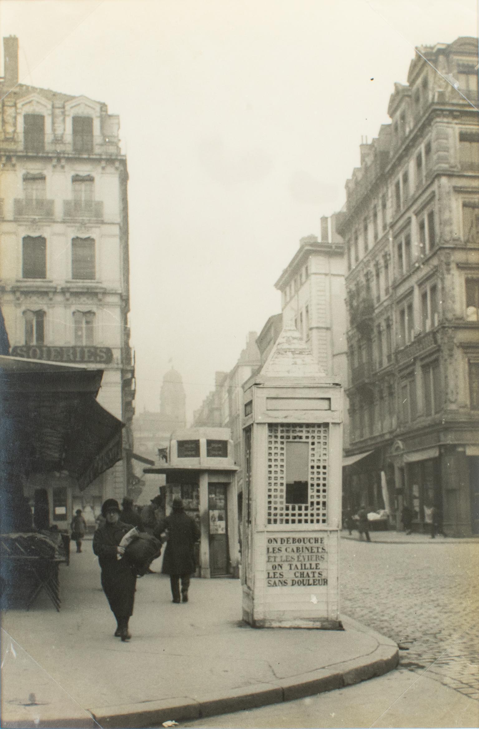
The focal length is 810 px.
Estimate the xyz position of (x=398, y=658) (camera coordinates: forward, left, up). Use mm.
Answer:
(7250, -1424, -2641)

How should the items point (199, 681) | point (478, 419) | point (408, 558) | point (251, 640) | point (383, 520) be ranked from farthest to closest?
point (383, 520), point (478, 419), point (408, 558), point (251, 640), point (199, 681)

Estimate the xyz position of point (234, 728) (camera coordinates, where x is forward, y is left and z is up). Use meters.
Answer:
(5.26, 0.03, -2.37)

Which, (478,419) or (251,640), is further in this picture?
(478,419)

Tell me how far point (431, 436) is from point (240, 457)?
465 inches

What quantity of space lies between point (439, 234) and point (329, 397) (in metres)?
20.3

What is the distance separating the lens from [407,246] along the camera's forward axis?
31.1 m

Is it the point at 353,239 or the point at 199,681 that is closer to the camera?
the point at 199,681

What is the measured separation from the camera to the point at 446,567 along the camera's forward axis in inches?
647

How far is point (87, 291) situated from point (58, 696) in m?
22.1

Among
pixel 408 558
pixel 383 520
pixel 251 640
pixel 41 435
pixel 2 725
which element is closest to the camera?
pixel 2 725

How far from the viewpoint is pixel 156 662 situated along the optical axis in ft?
21.8

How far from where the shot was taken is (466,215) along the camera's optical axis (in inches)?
1080

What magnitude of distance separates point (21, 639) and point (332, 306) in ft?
111

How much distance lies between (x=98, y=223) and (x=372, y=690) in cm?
2469

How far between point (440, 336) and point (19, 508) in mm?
17288

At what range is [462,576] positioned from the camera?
1444cm

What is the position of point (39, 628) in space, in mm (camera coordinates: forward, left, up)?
(8586, 2127, -2809)

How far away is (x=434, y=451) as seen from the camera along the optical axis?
96.4ft

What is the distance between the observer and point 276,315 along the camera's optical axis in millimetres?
54656

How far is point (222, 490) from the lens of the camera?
1512 cm

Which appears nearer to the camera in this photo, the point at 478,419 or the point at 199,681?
the point at 199,681

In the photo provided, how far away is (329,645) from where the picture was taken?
7.54m
